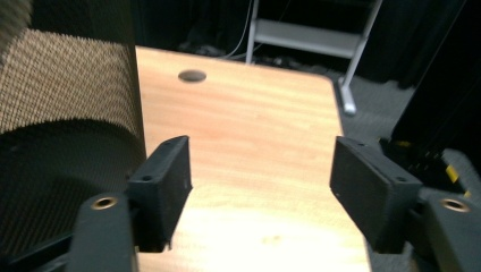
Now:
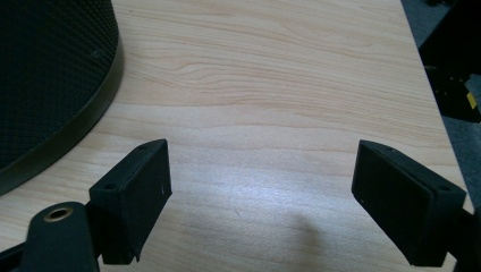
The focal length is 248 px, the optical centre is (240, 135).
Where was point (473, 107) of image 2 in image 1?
[454, 180]
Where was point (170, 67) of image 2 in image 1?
hidden
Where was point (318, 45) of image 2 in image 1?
[277, 159]
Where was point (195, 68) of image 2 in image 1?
[194, 180]
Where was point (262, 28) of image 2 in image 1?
[240, 147]
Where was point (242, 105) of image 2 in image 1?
[223, 206]
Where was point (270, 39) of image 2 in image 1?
[245, 155]
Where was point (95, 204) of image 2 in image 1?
on the gripper
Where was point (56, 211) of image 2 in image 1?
on the gripper
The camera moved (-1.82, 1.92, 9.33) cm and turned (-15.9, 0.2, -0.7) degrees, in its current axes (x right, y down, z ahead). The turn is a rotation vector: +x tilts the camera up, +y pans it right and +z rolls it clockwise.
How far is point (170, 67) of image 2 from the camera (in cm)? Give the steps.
Match in image 1: hidden, so can't triangulate
Depth ≈ 16.7 cm
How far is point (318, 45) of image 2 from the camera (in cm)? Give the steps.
Match in image 1: (277, 159)
Lens distortion: small
Corrected for the turn = (277, 159) rotated by (15.9, -0.2, 0.7) degrees = (277, 90)
Shift in y = 90 - 45 = 45 px
Pixels from centre = 90 - 135 = -45 px
Depth = (focal length * move down - pixels from centre * move ahead) / shift = (248 * 1.92 - (-45) * 9.33) / 45 = (476.16 - (-419.85)) / 45 = 896.01 / 45 = 19.9 cm
